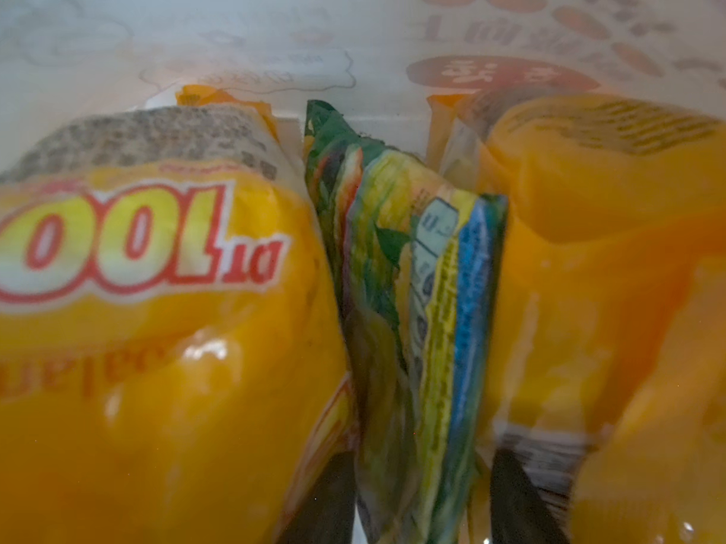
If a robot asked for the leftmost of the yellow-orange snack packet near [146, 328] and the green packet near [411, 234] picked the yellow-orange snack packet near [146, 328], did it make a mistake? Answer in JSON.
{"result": "no"}
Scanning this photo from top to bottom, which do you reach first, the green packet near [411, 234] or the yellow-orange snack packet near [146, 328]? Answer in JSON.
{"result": "the green packet"}
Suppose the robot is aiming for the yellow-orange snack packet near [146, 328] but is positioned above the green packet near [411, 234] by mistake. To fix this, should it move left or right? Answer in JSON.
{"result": "left"}
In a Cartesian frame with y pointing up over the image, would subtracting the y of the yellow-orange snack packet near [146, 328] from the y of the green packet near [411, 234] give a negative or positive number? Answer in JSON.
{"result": "positive"}
